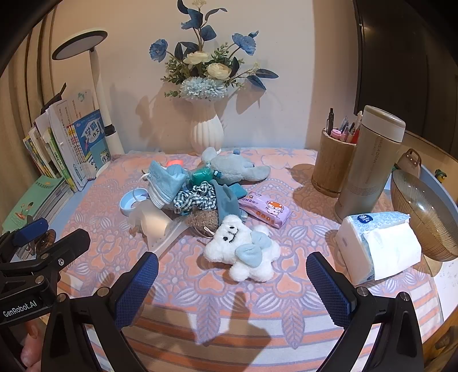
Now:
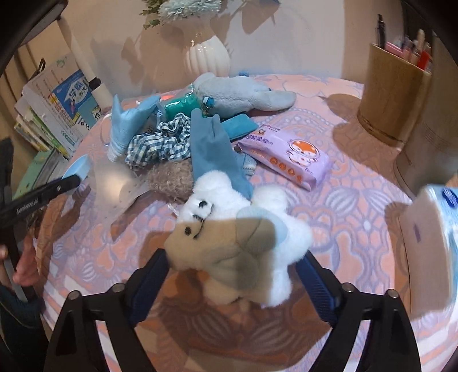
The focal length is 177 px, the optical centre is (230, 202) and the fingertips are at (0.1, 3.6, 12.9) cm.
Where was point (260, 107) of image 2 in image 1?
[248, 179]
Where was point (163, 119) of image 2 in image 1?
[192, 183]
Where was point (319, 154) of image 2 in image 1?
[283, 208]
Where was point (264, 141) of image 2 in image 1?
[253, 202]
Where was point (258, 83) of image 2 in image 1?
[245, 160]
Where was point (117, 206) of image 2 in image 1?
[162, 238]
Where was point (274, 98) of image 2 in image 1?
[256, 172]
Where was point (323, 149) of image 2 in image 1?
[286, 205]
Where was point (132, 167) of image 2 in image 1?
[181, 212]
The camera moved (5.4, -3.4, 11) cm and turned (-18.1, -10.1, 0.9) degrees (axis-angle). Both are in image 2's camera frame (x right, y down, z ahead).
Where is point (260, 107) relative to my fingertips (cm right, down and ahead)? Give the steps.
In image 1: (248, 179)
Lens distortion: too large to triangulate
Estimated depth ≈ 19.3 cm
Right of the camera ≈ 3.7 cm
Down from the camera ≈ -11.7 cm
Offset = (right, down, depth) - fingertips = (3.7, -11.7, 19.3) - (0.1, 3.6, 12.9) = (3.6, -15.3, 6.4) cm
Between the fingers? no
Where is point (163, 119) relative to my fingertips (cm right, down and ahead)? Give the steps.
In image 1: (192, 183)
Lens distortion: too large to triangulate
Estimated depth ≈ 15.7 cm
Right of the camera ≈ -6.9 cm
Down from the camera ≈ -8.5 cm
Offset = (right, down, depth) - fingertips = (-6.9, -8.5, 15.7) - (0.1, 3.6, 12.9) = (-7.0, -12.1, 2.8) cm
Between the fingers? no
